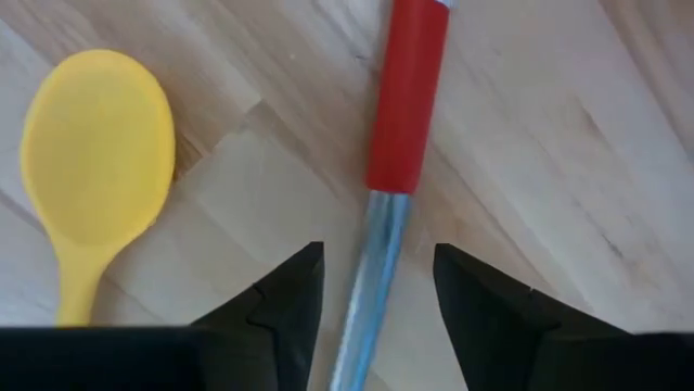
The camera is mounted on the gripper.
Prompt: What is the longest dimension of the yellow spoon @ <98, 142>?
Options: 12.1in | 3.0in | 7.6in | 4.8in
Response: 3.0in

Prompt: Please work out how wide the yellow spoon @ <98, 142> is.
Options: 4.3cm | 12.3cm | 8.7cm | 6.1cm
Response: 4.3cm

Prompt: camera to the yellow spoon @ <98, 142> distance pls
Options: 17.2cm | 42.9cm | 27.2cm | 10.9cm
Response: 10.9cm

